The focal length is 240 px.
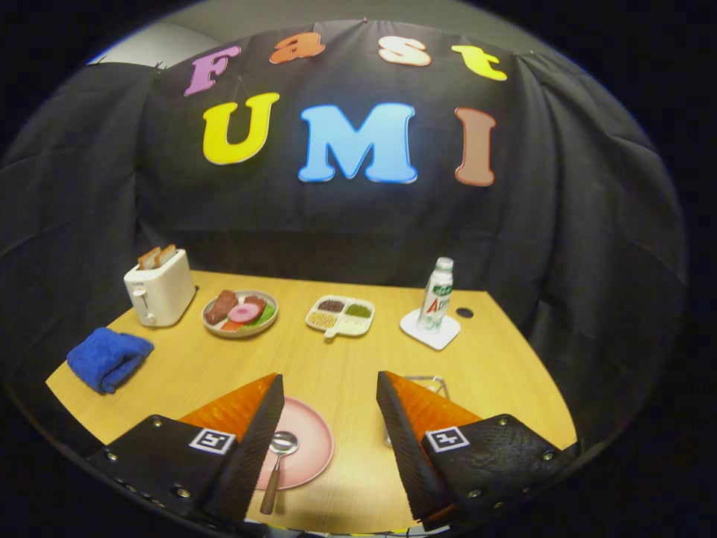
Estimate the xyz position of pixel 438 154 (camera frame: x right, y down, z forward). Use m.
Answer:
(0.246, -0.393, 0.634)

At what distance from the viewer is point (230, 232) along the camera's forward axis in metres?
0.766

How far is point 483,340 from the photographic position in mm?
511

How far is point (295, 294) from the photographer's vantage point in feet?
2.303

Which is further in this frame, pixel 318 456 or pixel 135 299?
pixel 135 299

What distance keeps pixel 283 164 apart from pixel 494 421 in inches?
31.31

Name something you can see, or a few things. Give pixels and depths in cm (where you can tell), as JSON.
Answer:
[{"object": "folded blue cloth", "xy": [109, 359]}, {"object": "wire cutlery holder", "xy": [432, 382]}, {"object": "white coaster", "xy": [430, 329], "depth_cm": 54.2}, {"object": "pink plate", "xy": [309, 441], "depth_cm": 24.9}, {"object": "spoon", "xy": [280, 448], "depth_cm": 22.9}, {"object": "wooden table", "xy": [343, 373], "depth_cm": 40.8}]

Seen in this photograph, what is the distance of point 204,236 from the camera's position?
774 mm

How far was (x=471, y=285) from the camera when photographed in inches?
31.40

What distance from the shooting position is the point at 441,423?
0.254 feet

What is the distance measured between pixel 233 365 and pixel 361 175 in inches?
25.62

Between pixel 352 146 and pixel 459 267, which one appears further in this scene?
pixel 459 267

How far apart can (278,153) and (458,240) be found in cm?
64.3

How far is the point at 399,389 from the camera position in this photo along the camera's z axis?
0.113 metres

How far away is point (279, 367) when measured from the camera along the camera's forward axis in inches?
15.92

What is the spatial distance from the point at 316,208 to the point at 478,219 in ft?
1.685

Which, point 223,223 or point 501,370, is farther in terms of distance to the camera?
point 223,223

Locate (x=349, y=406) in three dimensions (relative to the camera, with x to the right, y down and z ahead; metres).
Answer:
(-0.008, 0.249, 0.334)
